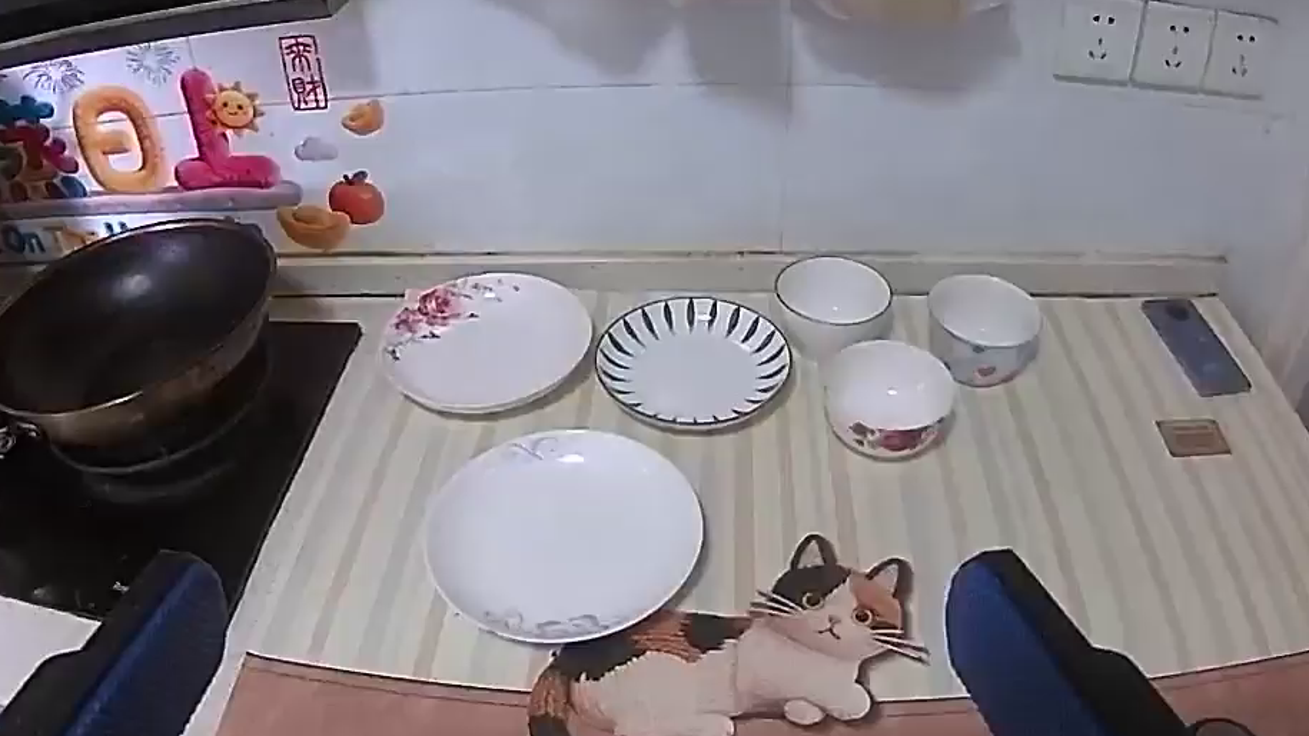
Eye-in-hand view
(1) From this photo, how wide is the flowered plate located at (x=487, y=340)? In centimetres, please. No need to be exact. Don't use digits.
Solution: Twenty-one centimetres.
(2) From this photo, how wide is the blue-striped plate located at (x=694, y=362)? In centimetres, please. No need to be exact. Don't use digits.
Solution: Nineteen centimetres.
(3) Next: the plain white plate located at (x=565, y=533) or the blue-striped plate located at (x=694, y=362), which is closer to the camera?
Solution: The plain white plate.
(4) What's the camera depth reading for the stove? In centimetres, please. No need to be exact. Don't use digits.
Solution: Seventy-four centimetres.
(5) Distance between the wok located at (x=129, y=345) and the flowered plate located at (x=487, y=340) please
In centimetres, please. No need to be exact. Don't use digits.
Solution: Thirty-seven centimetres.
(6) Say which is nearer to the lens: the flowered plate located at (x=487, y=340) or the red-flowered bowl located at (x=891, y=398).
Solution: The red-flowered bowl.
